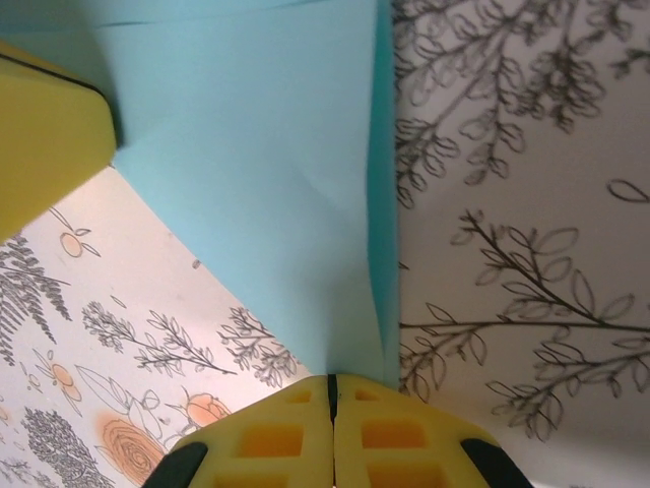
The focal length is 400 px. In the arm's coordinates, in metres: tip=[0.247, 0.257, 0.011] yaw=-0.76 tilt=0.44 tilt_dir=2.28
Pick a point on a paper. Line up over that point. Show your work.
Paper: at (263, 163)
Spot straight below the gripper: (336, 389)
Gap right in the image ~ -0.014 m
Gap up in the image ~ 0.054 m
Image right, in the arm's axes = (cos(yaw), sin(yaw)) = (cos(-0.76), sin(-0.76)) = (0.725, -0.689)
Image up, in the arm's axes = (-sin(yaw), cos(yaw)) = (0.689, 0.725)
Move = gap right * image right + gap up * image up = -0.014 * (0.725, -0.689) + 0.054 * (0.689, 0.725) = (0.027, 0.049) m
Target = tip + move = (0.247, 0.257) + (0.027, 0.049) = (0.274, 0.306) m
Length of the move = sqrt(0.027**2 + 0.049**2) = 0.056 m
Lined up to begin with (within 0.02 m)? 0.056 >= 0.02, so no
